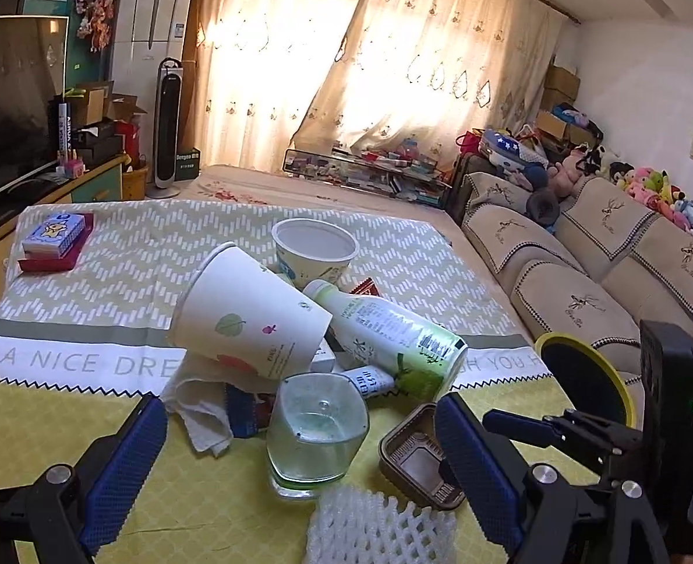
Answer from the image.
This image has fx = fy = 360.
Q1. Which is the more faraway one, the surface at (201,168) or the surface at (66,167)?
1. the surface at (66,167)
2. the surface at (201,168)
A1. 2.

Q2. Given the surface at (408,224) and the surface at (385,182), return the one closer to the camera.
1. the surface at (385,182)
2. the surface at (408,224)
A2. 2.

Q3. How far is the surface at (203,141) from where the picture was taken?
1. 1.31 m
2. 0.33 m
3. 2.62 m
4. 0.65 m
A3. 3.

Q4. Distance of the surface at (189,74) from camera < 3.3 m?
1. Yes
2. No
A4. 1.

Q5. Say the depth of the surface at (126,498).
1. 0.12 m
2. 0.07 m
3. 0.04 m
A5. 2.

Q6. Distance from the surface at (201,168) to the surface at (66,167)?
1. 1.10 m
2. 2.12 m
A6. 1.

